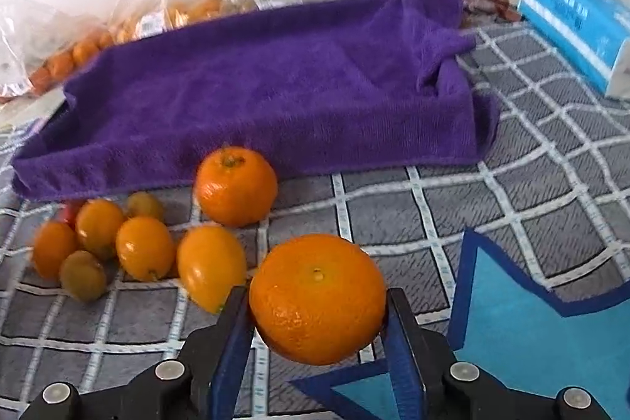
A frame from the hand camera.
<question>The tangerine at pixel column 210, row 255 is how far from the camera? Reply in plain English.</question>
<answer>Somewhere near 16.3 cm.</answer>
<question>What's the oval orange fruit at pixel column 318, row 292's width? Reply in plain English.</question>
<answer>Somewhere near 3.6 cm.</answer>
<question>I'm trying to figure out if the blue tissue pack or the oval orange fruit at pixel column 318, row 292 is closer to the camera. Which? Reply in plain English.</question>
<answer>That's the oval orange fruit.</answer>
